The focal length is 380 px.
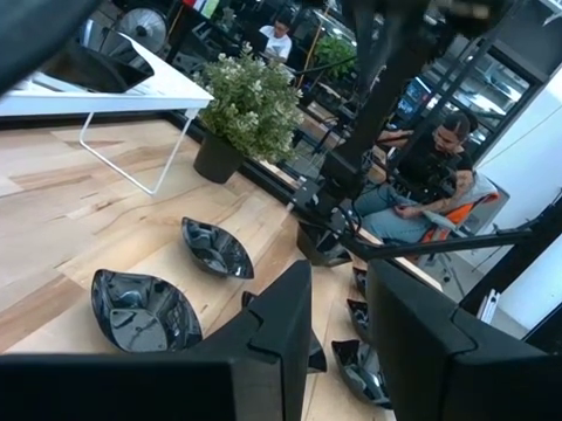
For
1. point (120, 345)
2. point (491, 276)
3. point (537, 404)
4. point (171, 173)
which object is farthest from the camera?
point (491, 276)

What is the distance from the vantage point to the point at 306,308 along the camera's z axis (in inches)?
3.23

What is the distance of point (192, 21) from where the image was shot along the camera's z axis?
3.85m

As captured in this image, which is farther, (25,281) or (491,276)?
(491,276)

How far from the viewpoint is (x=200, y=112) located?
0.61m

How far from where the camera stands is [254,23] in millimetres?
3663

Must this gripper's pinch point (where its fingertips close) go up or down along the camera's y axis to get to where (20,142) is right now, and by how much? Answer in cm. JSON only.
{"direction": "up", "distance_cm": 10.0}

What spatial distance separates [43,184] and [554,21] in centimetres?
429.3

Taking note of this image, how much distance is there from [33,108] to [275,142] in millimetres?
394

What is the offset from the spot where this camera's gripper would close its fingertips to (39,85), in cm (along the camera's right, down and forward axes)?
(-17.3, -10.1, 14.6)

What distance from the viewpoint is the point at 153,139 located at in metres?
0.68

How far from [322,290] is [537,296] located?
11.406ft

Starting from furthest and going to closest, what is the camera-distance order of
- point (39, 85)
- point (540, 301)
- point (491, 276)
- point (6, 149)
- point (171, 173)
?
point (540, 301) → point (491, 276) → point (171, 173) → point (6, 149) → point (39, 85)

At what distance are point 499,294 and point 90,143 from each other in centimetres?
76.0

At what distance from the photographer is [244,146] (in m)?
0.60

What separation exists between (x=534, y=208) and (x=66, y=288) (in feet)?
12.84

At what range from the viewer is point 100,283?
32.0cm

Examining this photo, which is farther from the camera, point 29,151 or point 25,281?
point 29,151

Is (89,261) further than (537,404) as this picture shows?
Yes

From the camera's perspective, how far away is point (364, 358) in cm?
43.6

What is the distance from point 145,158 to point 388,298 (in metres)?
0.58

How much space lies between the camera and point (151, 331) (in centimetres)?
31.2

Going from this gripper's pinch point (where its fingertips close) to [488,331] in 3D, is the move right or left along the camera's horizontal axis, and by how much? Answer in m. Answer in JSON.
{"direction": "right", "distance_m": 0.018}

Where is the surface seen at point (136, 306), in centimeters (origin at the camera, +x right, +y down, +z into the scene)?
(-11.9, 8.0, 32.0)

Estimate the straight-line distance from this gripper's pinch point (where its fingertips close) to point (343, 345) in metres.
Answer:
0.37

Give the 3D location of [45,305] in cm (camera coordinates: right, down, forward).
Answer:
(-18.3, 7.4, 30.5)

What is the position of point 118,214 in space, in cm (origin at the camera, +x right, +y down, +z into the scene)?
(-18.7, 0.5, 45.2)
